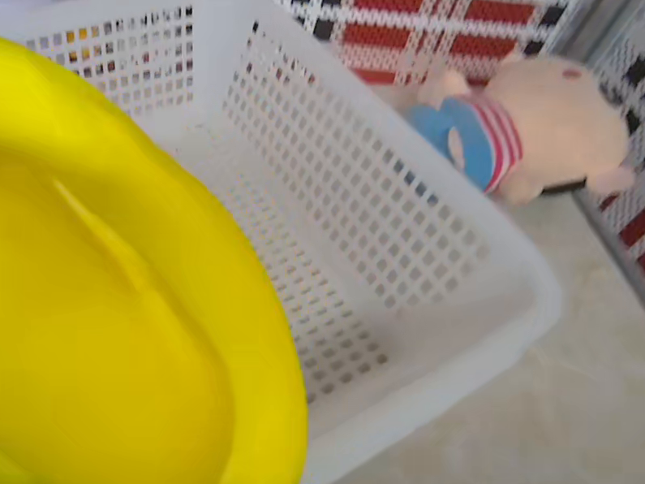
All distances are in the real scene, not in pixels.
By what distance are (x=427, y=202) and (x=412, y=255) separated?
3.5 centimetres

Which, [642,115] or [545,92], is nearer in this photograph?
[545,92]

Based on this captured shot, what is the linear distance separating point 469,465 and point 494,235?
13.6 cm

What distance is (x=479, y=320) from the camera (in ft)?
1.113

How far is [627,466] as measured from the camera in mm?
417

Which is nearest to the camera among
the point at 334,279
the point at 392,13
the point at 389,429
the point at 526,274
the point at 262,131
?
the point at 389,429

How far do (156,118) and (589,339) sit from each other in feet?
1.241

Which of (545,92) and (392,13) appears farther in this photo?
(392,13)

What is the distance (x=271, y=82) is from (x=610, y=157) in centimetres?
27.2

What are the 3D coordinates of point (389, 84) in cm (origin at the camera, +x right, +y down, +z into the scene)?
(6.4, -16.1, 66.3)

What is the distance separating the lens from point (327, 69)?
1.395ft

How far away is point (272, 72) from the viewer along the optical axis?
459 millimetres

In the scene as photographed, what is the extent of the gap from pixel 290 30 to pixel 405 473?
30.8cm

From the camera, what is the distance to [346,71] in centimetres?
42.4

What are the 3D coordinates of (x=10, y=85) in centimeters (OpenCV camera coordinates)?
(-6.6, -3.2, 10.5)

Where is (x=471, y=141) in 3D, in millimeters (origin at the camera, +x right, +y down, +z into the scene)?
(109, -73, 492)

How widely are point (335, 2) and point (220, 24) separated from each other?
0.155 meters

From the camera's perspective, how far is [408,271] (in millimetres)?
409

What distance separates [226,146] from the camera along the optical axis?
49.3 centimetres

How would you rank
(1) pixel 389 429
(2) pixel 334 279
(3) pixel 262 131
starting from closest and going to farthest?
1. (1) pixel 389 429
2. (2) pixel 334 279
3. (3) pixel 262 131

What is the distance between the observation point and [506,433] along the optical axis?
40.4 centimetres

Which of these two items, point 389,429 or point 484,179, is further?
point 484,179

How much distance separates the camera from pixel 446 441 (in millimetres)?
385
